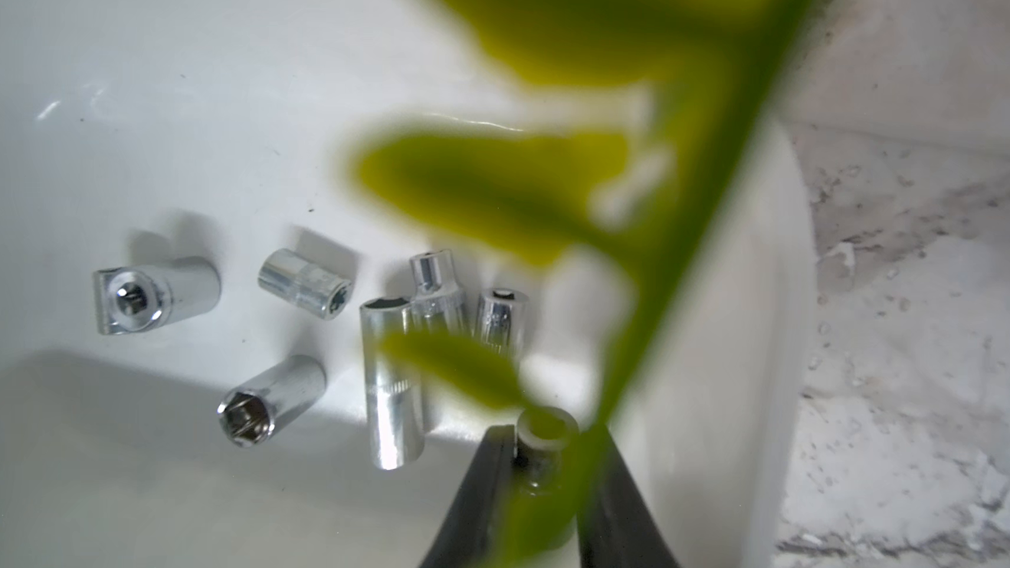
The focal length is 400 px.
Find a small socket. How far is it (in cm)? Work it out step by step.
Pixel: (291, 278)
Opposite edges: (264, 263), (345, 304)
Apparent size = √((345 - 264)² + (304 - 263)²) = 91 px
True size ≈ 2.8 cm
Distance from the camera = focal length × true size / apparent size = 400 × 2.8 / 91 = 12.3 cm
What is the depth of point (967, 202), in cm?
11.6
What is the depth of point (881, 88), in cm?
10.4
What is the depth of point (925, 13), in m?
0.100
